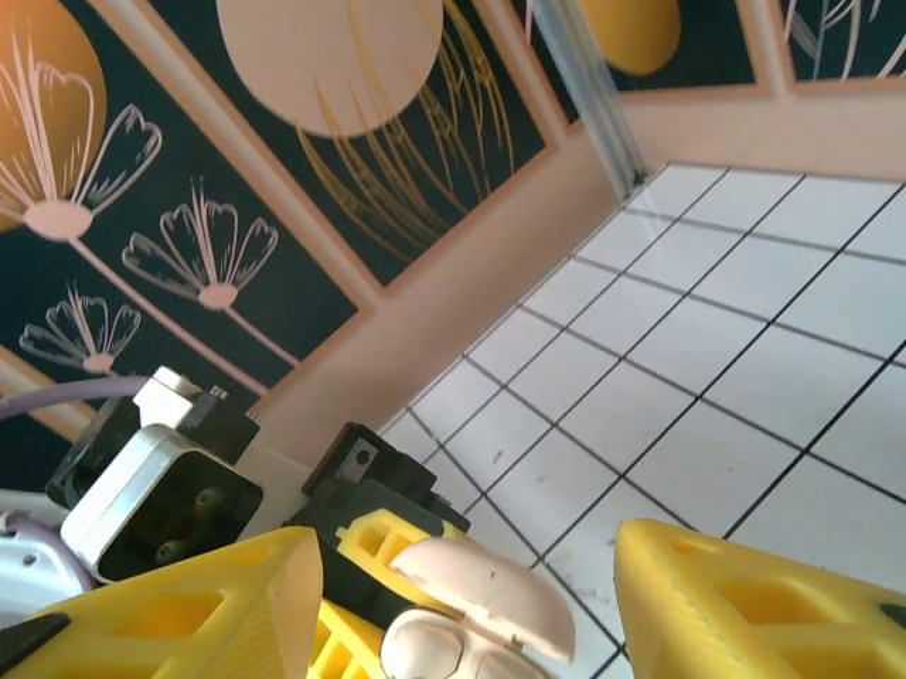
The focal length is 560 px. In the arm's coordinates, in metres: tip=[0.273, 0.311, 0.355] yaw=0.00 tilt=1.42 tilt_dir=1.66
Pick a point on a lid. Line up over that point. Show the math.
Lid: at (504, 597)
Going straight down, the gripper lands at: (573, 661)
Error right in the picture ≈ -0.011 m
Error up in the picture ≈ 0.013 m
Picture right, in the arm's axes = (cos(yaw), sin(yaw)) = (cos(0.00), sin(0.00)) = (1.000, 0.000)
Picture up, in the arm's axes = (-sin(yaw), cos(yaw)) = (0.000, 1.000)
Move = error right × picture right + error up × picture up = -0.011 × (1.000, 0.000) + 0.013 × (0.000, 1.000) = (-0.011, 0.013) m
New position = tip + move = (0.273, 0.311) + (-0.011, 0.013) = (0.262, 0.324) m
Distance to move = √((-0.011)² + 0.013²) = 0.017 m
Lined up already (within 0.02 m)? 0.017 < 0.02, so yes
